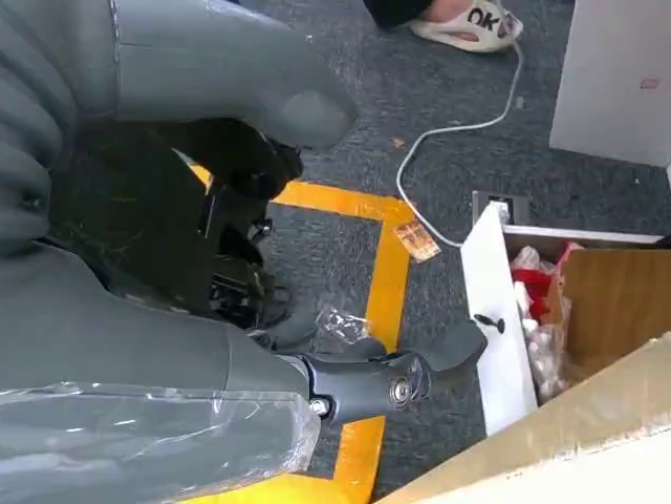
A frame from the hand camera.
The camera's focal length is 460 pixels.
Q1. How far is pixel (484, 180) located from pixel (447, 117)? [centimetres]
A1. They're about 21 centimeters apart.

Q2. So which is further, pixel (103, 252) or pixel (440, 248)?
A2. Looks like pixel (440, 248).

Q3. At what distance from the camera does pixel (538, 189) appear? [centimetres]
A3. About 103 centimeters from the camera.

